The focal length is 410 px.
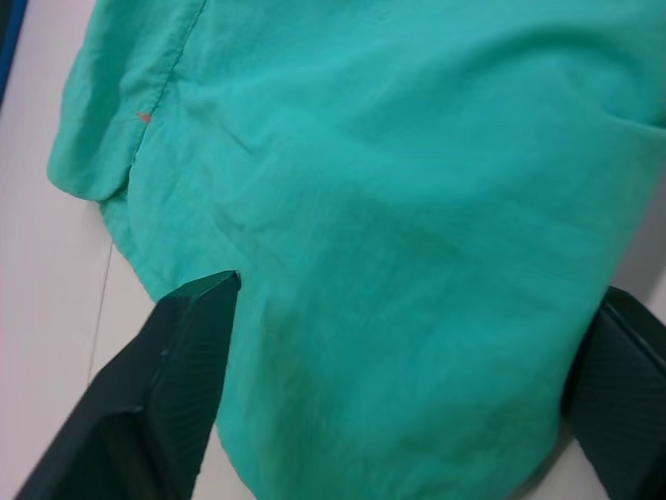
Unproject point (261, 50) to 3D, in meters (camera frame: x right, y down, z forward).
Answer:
(-0.023, -0.066, 0.137)

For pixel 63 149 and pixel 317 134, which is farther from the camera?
pixel 63 149

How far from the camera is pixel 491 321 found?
0.076 m

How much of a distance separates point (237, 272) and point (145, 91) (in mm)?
123

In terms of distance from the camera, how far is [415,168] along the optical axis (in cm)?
8.4

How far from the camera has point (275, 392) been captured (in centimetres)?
10.5

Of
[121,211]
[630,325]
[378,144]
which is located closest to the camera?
[630,325]

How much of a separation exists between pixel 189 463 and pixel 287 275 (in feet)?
0.154

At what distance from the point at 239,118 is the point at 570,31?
0.314 feet

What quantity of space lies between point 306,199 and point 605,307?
0.213 feet

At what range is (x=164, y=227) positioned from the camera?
153 millimetres

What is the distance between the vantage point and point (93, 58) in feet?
0.587

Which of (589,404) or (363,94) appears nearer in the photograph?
(589,404)

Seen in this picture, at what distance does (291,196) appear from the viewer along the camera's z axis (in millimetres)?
104

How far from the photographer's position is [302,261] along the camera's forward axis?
3.94 inches

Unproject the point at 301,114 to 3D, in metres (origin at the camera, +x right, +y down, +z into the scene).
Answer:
(-0.008, -0.037, 0.113)

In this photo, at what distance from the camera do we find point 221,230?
0.130 metres

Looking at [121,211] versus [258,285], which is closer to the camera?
[258,285]

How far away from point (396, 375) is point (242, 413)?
0.048 metres

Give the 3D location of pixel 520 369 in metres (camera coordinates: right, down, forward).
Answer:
(0.034, 0.022, 0.073)

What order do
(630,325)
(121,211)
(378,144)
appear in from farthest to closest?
(121,211) → (378,144) → (630,325)

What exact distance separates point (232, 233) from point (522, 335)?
0.084 metres

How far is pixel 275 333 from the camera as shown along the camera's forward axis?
0.349 feet
